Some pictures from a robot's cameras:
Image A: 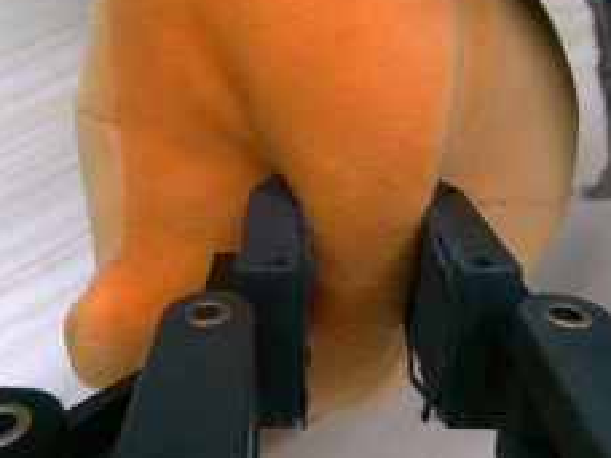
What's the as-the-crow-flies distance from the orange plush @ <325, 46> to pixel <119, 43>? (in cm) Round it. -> The segment joining the orange plush @ <325, 46> and pixel <119, 43> has a length of 3 centimetres.
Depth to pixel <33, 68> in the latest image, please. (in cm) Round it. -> Relative to the camera, pixel <33, 68> in the latest image sits at a depth of 23 centimetres.
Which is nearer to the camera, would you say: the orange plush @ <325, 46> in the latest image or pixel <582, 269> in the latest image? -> Checking the orange plush @ <325, 46> in the latest image against pixel <582, 269> in the latest image, the one with less depth is the orange plush @ <325, 46> in the latest image.
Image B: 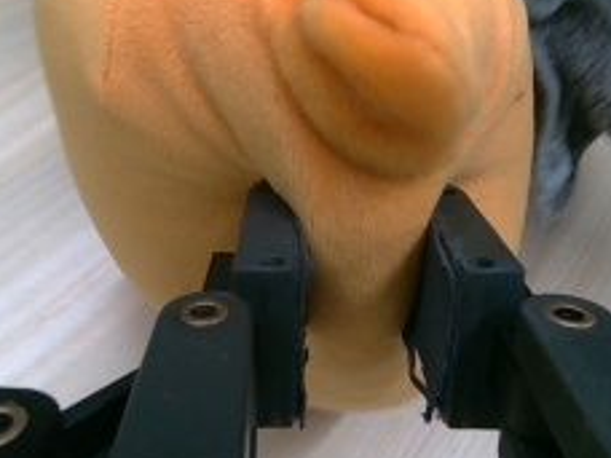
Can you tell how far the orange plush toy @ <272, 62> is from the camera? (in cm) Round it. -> The orange plush toy @ <272, 62> sits 8 centimetres from the camera.
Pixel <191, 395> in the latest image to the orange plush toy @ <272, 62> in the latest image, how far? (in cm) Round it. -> From pixel <191, 395> in the latest image to the orange plush toy @ <272, 62> in the latest image it is 5 centimetres.
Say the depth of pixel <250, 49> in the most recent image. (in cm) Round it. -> The distance between the lens and pixel <250, 49> in the most recent image is 8 centimetres.
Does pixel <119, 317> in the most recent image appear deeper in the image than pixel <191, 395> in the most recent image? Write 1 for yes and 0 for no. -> 1
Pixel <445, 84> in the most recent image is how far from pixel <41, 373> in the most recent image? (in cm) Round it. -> The distance separating pixel <41, 373> in the most recent image and pixel <445, 84> in the most recent image is roughly 16 centimetres.
